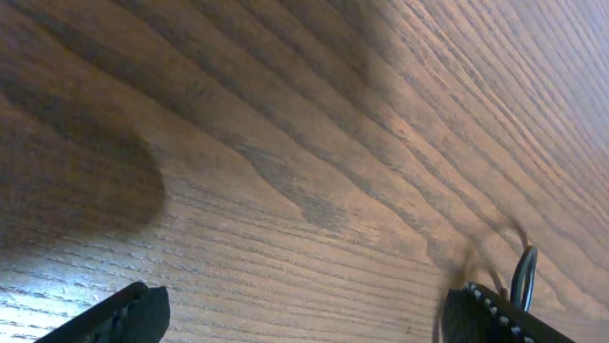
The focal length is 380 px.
does pixel (160, 271) sit further than 25 centimeters away from the lens No.
Camera distance of pixel (256, 233)? About 13.6 centimeters.
Checking: how far is pixel (376, 137) from my camera right now? About 15.6 centimeters.
Tell me if pixel (33, 124) is nearer to the camera than 4 centimeters. No.
